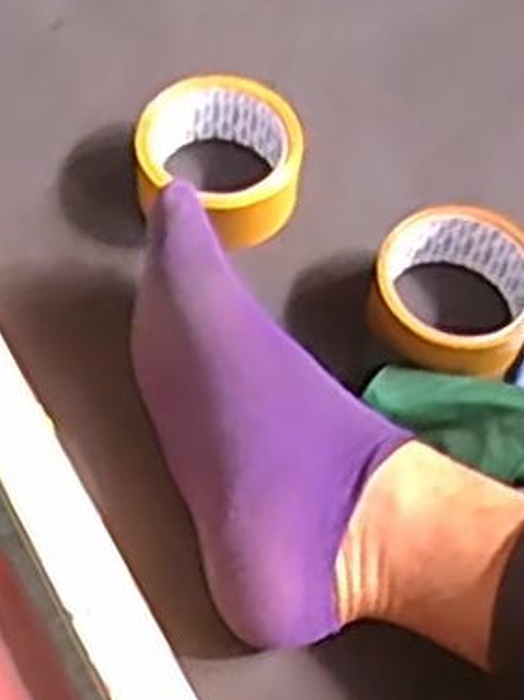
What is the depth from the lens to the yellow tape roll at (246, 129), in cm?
76.0
